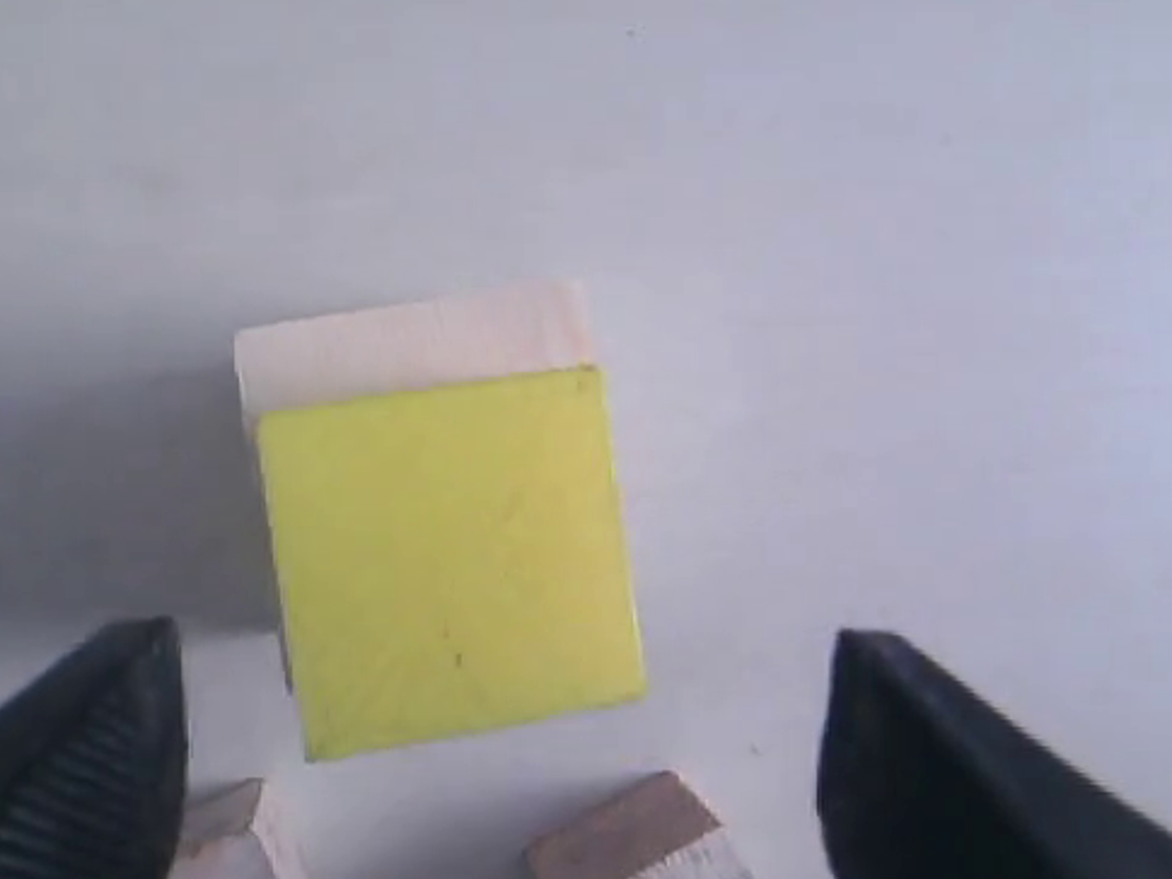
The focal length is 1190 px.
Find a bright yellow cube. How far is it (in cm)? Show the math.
Location: (448, 520)
Edges: (281, 587), (621, 538)
Size in the image = √((621 − 281)² + (587 − 538)²) = 344 px
Physical size ≈ 5.9 cm
Distance = focal length × physical size ÷ size in the image = 1190 × 5.9 ÷ 344 = 20.4 cm
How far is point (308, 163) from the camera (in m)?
0.338
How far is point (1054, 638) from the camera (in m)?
0.365
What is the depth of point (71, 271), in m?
0.330
